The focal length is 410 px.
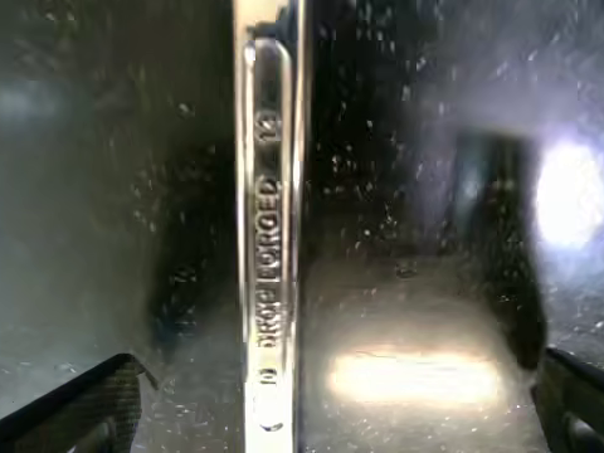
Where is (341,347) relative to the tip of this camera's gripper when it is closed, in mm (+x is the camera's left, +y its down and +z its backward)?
(-3, -7, -1)

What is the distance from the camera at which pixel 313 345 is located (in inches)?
3.86

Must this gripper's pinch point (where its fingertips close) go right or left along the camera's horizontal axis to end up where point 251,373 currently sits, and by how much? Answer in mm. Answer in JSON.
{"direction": "left", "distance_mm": 19}

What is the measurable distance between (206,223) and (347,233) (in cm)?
3.0

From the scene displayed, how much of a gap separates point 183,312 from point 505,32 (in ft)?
0.29

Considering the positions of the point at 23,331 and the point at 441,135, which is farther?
the point at 23,331

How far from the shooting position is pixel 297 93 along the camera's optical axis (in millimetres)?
74

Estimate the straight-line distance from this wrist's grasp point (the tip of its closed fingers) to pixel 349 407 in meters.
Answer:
0.02

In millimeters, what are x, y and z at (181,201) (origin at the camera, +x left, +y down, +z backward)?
(24, -5, -85)

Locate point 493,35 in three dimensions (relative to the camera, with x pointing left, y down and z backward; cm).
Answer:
(-3.2, -3.2, -6.7)

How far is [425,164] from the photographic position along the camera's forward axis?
77 mm

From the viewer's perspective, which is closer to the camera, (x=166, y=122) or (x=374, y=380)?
(x=166, y=122)

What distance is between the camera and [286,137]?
0.253 feet

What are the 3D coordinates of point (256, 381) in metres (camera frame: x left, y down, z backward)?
(0.011, 0.039, -0.103)

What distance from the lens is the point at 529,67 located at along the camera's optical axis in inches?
2.68

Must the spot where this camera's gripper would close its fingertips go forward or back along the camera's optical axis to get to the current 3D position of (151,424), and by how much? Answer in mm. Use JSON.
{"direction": "forward", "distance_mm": 19}

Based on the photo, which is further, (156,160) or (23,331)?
(23,331)

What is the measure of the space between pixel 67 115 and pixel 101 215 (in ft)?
0.07

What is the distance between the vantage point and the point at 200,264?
9.1cm

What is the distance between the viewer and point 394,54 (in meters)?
0.07

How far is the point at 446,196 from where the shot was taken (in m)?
0.08

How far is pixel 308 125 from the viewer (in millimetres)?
76

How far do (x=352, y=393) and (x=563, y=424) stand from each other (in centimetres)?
4.7
